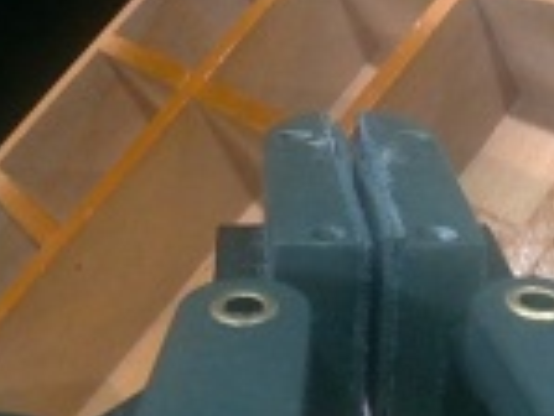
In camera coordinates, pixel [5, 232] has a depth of 29.1 centimetres.
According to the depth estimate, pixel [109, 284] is 25.7 centimetres from the camera.
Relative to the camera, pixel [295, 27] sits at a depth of 26.4 centimetres.
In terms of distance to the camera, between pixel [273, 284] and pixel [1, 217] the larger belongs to pixel [1, 217].
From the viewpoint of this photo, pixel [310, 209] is 9.1 centimetres away.
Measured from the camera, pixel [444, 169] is 9.9 centimetres away.
